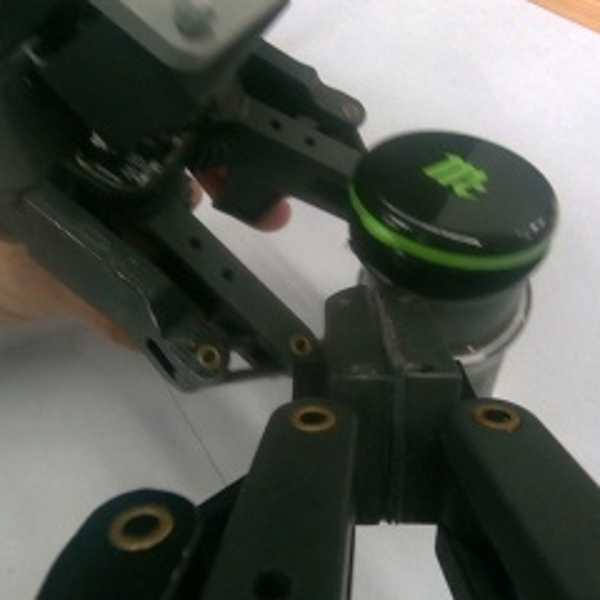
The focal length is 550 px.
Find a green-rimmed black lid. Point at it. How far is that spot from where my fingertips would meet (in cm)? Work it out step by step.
Where the fingertips would meet: at (364, 331), depth ≈ 11.2 cm
Green-rimmed black lid: at (453, 198), depth ≈ 10.2 cm
Ahead = object depth - fingertip depth = 10.2 - 11.2 = -1.0 cm
Right of the fingertips ≈ 1.6 cm
Down from the fingertips ≈ -2.5 cm
Total distance = √(ahead² + right² + down²) = √((-1.0)² + 1.6² + (-2.5)²) = 3.1 cm
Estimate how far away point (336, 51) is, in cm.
32.7
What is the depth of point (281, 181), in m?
0.154
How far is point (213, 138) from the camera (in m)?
0.138
